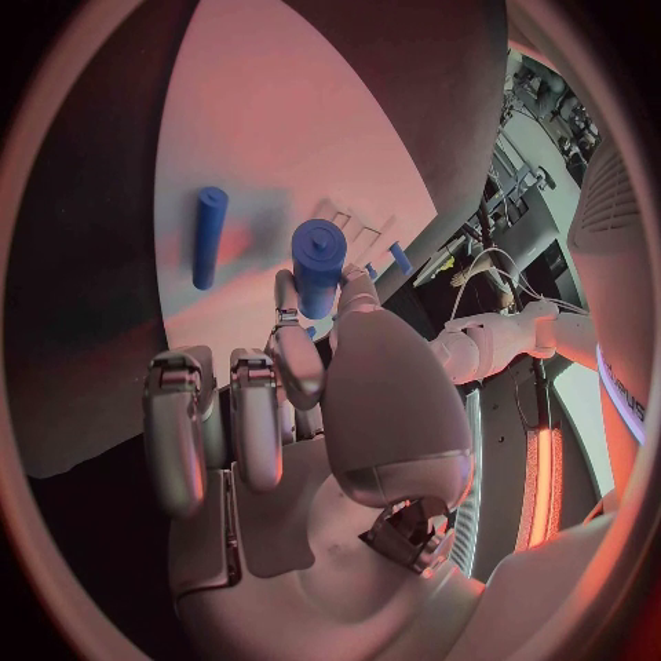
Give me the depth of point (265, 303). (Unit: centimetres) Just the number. 19.1
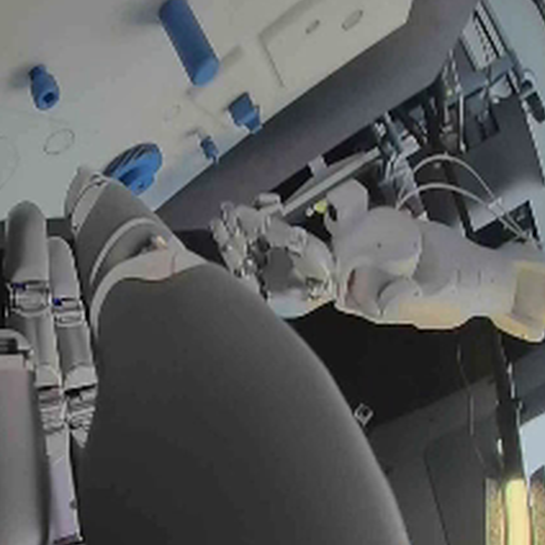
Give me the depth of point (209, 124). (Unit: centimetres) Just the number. 33.4
